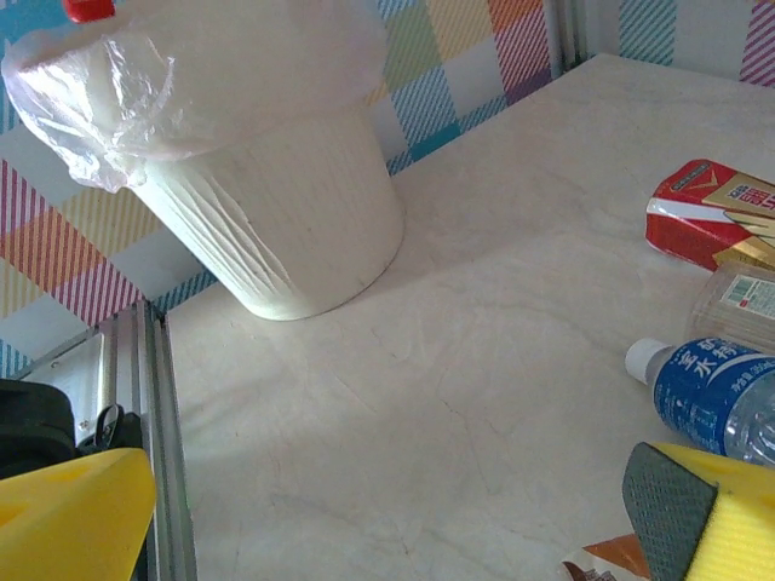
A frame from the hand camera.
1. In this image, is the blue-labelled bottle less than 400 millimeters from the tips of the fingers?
yes
